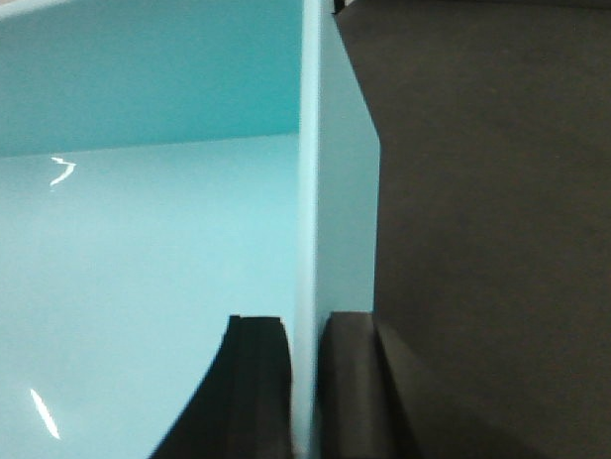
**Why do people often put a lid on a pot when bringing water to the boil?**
A lid traps heat and steam, so the water boils sooner.

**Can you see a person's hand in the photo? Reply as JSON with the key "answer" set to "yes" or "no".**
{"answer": "no"}

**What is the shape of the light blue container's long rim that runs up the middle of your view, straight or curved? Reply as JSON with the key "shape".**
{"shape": "straight"}

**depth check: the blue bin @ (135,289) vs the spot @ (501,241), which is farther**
the spot @ (501,241)

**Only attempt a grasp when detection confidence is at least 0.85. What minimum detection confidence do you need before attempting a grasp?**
0.85

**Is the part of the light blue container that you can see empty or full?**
Empty

